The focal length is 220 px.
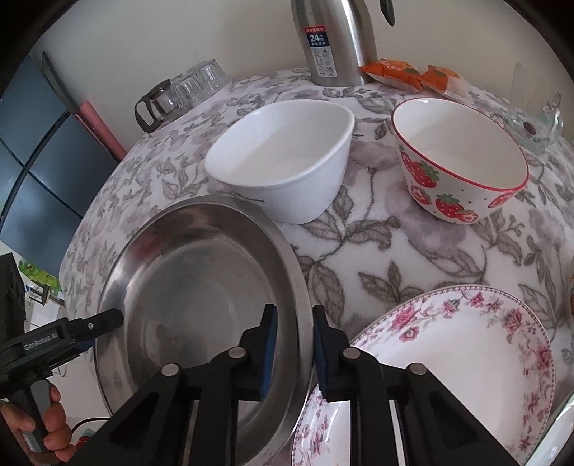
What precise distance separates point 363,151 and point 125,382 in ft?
1.11

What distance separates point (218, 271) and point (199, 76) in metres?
0.50

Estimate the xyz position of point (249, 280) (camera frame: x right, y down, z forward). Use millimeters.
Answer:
(-31, 21, 164)

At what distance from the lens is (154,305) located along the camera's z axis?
18.4cm

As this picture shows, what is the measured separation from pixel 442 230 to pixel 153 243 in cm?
26.6

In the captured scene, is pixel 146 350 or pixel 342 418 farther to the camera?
pixel 146 350

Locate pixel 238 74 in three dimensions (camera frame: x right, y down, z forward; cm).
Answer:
(-14.6, -49.8, 45.4)

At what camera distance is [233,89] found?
0.41 metres

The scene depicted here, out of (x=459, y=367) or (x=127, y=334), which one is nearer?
(x=459, y=367)

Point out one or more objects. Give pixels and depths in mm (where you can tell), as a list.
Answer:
- pink-flowered plate (448, 358): 98 mm
- white bowl (283, 158): 217 mm
- small glass dish (535, 125)
- strawberry bowl (459, 158): 160 mm
- steel thermos jug (330, 39)
- steel plate (201, 287): 176 mm

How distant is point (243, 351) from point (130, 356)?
18.4 centimetres

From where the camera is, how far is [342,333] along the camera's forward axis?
92mm

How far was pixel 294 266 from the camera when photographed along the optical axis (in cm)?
12.3

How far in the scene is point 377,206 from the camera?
165mm

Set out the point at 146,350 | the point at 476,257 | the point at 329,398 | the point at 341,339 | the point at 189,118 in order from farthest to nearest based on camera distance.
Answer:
the point at 189,118 → the point at 146,350 → the point at 476,257 → the point at 341,339 → the point at 329,398

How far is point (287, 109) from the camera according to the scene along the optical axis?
0.17 meters

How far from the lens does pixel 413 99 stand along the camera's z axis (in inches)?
5.14

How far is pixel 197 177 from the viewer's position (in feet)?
0.84
